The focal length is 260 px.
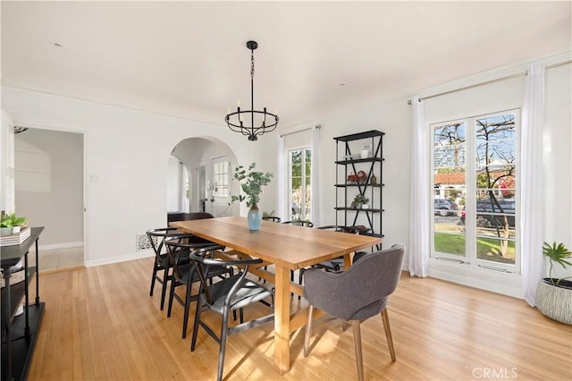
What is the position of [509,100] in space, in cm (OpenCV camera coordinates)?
(259, -104, 304)

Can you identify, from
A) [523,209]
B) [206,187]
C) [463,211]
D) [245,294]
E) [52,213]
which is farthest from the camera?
[206,187]

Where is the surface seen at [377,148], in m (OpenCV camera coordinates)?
(1.47, -0.68, 4.20)

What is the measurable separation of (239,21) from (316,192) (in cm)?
337

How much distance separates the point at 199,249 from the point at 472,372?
2110 mm

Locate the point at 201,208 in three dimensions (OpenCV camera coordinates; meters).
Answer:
(-2.71, 0.59, 8.41)

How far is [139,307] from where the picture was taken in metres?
2.74

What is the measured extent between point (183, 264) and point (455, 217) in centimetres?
347

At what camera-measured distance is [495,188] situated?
3.21m

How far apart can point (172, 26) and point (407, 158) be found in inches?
132

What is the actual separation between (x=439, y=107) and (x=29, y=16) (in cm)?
448

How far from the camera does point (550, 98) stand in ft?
9.08

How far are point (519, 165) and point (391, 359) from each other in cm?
267

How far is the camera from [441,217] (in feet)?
12.0

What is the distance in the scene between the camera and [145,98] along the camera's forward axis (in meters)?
4.13

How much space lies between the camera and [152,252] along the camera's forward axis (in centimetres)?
489

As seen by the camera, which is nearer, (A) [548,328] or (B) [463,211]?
(A) [548,328]

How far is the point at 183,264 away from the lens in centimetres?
278

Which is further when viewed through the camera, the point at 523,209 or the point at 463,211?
the point at 463,211

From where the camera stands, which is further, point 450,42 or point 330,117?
point 330,117

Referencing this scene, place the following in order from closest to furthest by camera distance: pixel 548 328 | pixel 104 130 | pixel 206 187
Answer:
1. pixel 548 328
2. pixel 104 130
3. pixel 206 187

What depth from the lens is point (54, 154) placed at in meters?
5.33

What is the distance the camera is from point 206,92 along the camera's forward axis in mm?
3883
